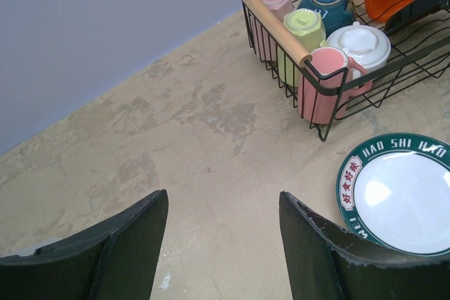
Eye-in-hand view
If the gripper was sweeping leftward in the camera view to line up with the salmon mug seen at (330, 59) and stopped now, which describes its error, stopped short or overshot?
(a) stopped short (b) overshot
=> b
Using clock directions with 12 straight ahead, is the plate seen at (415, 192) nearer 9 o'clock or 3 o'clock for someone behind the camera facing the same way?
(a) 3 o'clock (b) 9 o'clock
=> a
